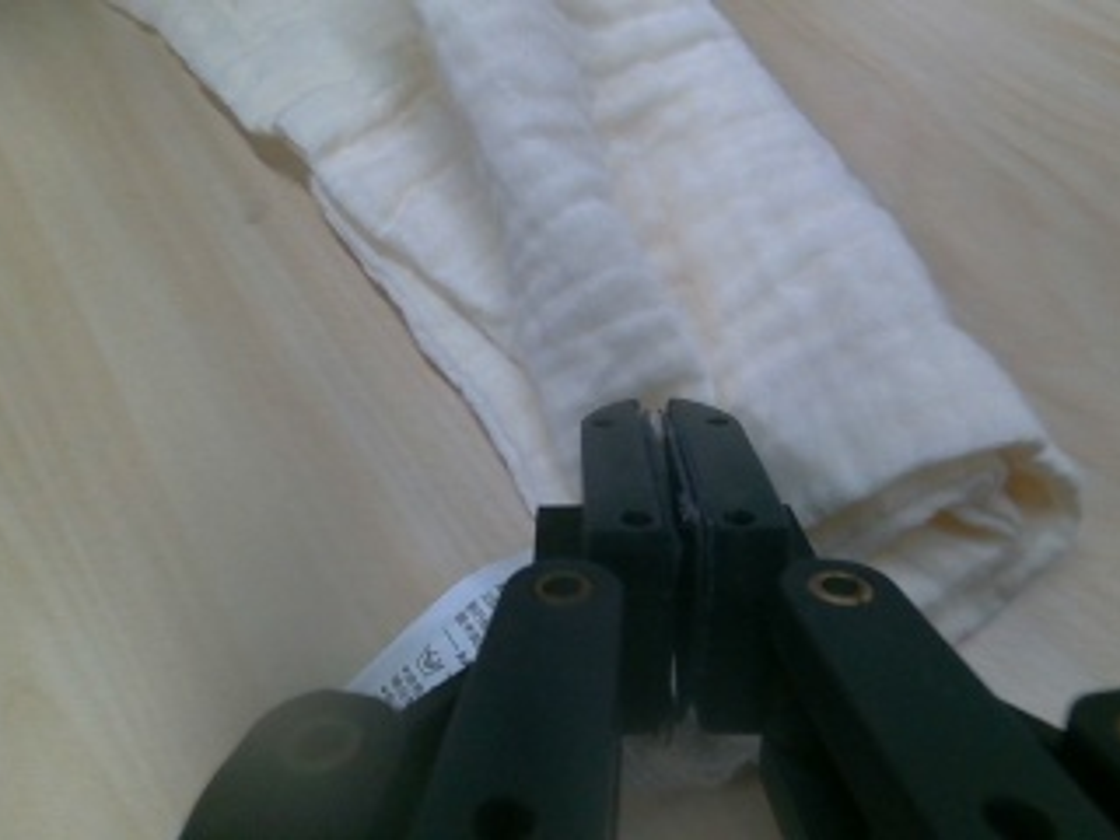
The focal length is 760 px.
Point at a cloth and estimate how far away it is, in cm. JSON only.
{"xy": [621, 236], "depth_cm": 10.8}
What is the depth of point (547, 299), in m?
0.11
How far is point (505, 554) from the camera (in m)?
0.11
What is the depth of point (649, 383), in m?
0.10
